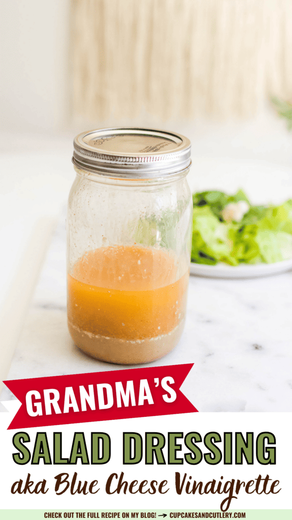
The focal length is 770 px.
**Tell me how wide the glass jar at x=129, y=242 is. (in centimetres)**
10 cm

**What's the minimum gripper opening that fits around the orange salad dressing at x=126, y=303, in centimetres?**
9 cm

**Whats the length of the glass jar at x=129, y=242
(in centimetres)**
18 cm

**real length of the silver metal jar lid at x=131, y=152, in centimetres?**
9 cm

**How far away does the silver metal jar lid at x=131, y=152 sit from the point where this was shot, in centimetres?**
58 cm

